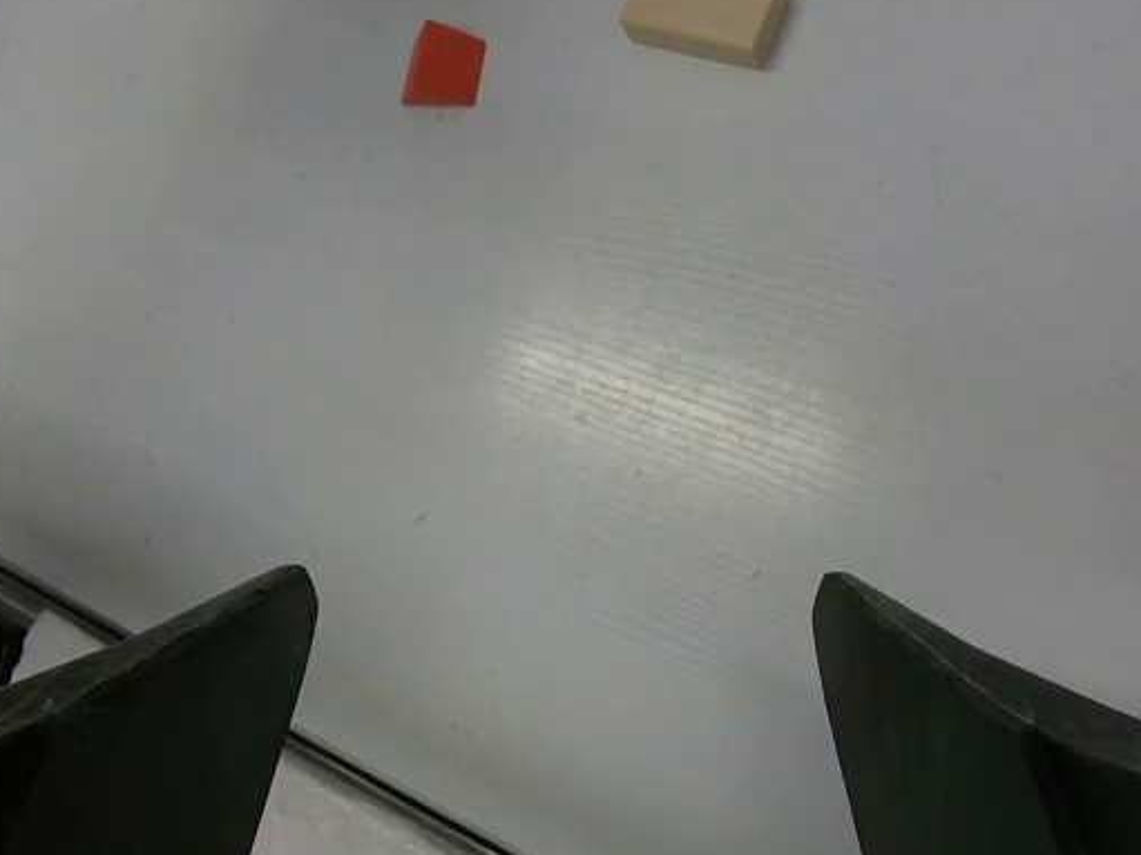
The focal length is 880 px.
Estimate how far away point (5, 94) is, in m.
0.507
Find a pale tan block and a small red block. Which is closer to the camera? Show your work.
Pale tan block: at (700, 10), depth ≈ 32.8 cm
Small red block: at (447, 59), depth ≈ 38.0 cm
Compare the depths: 32.8 < 38.0
Closer: pale tan block
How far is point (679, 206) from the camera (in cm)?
34.0
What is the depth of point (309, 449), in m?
0.398
